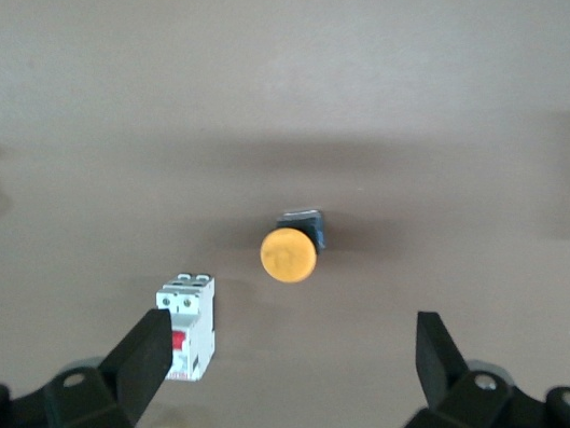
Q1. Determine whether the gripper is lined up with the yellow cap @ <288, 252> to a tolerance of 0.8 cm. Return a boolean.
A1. false

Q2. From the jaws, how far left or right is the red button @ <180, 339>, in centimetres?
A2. It's 9.9 cm to the left.

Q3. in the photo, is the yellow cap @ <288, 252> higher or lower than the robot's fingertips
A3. The yellow cap @ <288, 252> is higher in the photo.

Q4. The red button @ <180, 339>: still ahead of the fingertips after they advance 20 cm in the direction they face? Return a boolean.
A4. false

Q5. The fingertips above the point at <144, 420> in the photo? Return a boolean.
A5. True.

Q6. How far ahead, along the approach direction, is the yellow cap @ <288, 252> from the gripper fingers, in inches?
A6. Roughly 5.0 in.

